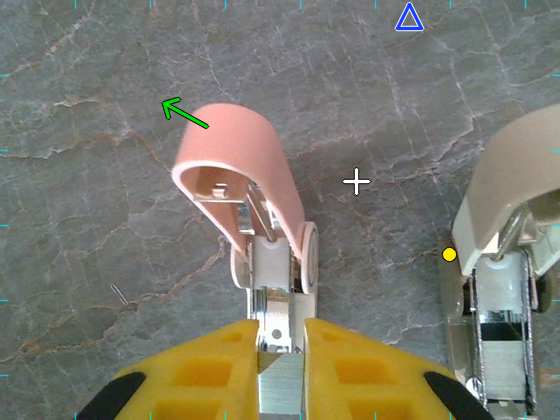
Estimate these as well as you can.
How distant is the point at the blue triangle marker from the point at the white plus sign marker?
0.062 meters
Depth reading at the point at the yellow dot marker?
0.106 meters
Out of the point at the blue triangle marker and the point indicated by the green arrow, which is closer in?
the point at the blue triangle marker
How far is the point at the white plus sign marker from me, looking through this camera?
0.131 meters
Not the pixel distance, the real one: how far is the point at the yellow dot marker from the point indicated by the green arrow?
0.126 meters
